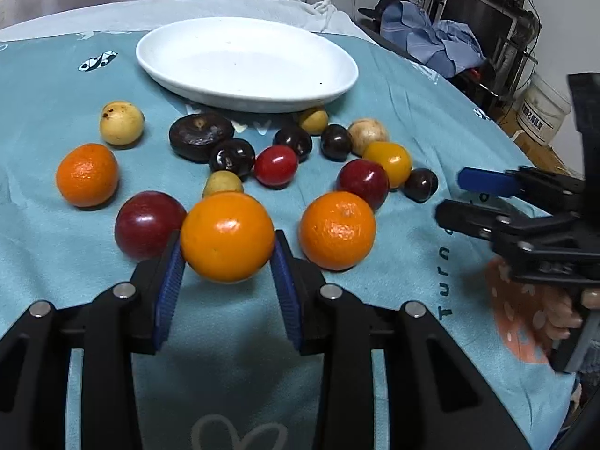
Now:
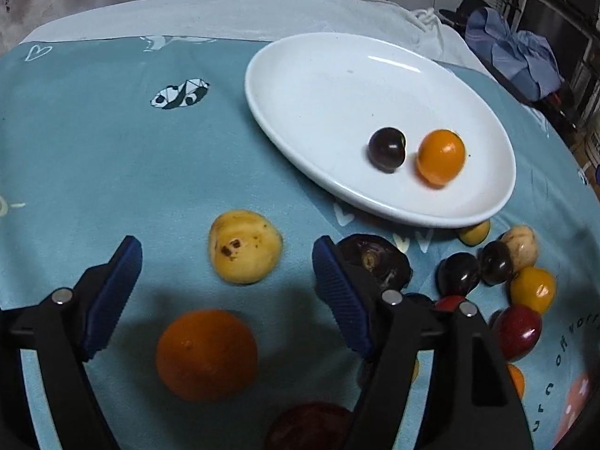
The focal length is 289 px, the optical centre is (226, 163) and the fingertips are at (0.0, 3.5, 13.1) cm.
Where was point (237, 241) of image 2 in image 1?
[111, 109]
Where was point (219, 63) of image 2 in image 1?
[128, 44]
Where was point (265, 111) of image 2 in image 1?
[149, 60]
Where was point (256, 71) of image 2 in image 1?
[147, 41]
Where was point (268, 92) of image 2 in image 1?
[154, 52]
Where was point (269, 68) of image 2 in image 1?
[159, 41]
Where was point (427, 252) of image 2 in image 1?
[265, 134]
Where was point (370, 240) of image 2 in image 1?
[204, 114]
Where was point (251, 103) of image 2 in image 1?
[138, 57]
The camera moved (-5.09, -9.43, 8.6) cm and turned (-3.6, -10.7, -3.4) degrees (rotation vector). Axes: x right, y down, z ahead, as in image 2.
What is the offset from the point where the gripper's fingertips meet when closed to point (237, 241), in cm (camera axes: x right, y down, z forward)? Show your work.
Match in image 1: (111, 109)
Lens distortion: small
With the camera's turn undone = (111, 109) rotated by (3.6, 10.7, 3.4) degrees = (172, 88)
Shift in y = 88 - 241 = -153 px
Pixels from centre = 88 - 163 = -75 px
Depth = (focal length · move down - pixels from centre · move ahead) / shift = (289 · (-9.43) - (-75) · 8.6) / (-153) = (-2725.27 - (-645)) / (-153) = -2080.27 / (-153) = 13.6 cm
Right of the camera ≈ 0.6 cm
Down from the camera ≈ 3.8 cm
From the fingertips = (right, down, depth) - fingertips = (0.6, 3.8, 13.6) - (0.0, 3.5, 13.1) = (0.6, 0.3, 0.5) cm
Between the fingers? yes
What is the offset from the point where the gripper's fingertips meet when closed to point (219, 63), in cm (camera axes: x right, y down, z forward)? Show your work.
Match in image 1: (128, 44)
Lens distortion: too large to triangulate
Estimated depth ≈ 28.6 cm
Right of the camera ≈ -0.7 cm
Down from the camera ≈ -10.3 cm
From the fingertips = (right, down, depth) - fingertips = (-0.7, -10.3, 28.6) - (0.0, 3.5, 13.1) = (-0.7, -13.8, 15.5) cm
Between the fingers? no
